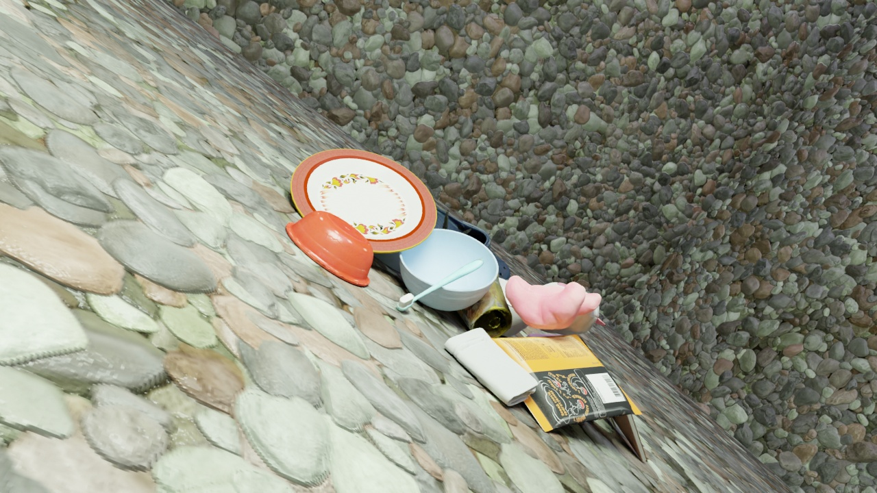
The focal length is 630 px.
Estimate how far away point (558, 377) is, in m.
0.89
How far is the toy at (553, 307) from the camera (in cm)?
101.8
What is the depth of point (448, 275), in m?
0.92
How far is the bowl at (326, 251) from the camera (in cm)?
81.1
